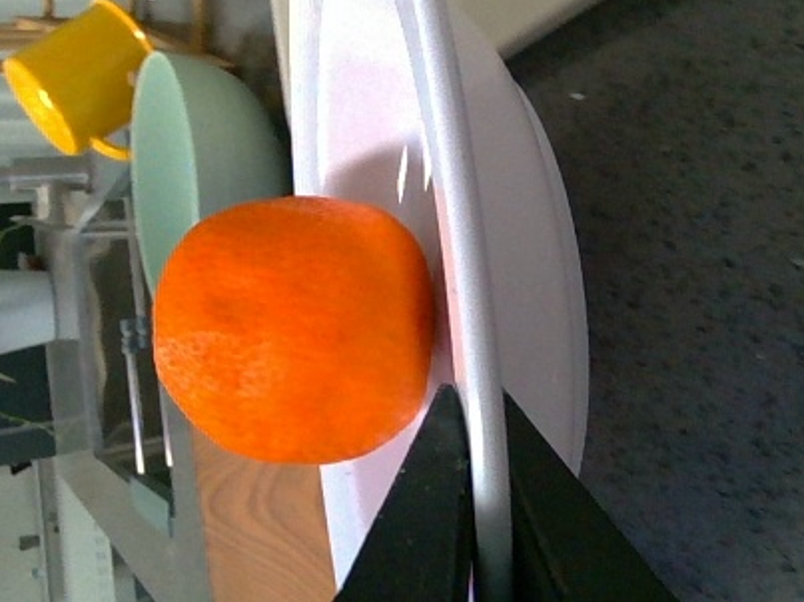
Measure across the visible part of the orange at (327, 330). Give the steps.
Actual size: about 5.4 cm
Edge pixels: (154, 330), (431, 330)
Apparent size = 431 - 154 = 277 px
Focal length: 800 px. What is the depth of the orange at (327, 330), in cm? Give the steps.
Distance = focal length * actual size / apparent size = 800 * 5.4 / 277 = 15.6 cm
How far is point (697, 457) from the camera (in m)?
0.18
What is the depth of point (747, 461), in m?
0.17
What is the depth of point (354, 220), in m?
0.16
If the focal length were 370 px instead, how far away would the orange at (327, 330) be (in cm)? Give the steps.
Distance = focal length * actual size / apparent size = 370 * 5.4 / 277 = 7.2 cm
